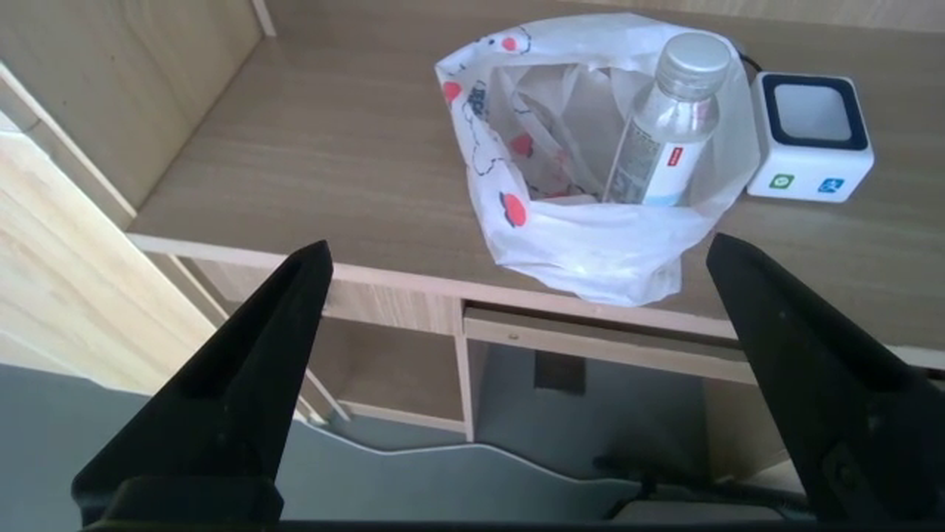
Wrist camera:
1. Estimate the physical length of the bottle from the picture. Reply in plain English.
It's about 113 millimeters long.
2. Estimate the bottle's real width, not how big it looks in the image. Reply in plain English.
Roughly 53 millimeters.
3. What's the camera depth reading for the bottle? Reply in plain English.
The bottle sits about 302 millimeters away.
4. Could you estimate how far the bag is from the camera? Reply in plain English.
Depth: 545 millimeters.
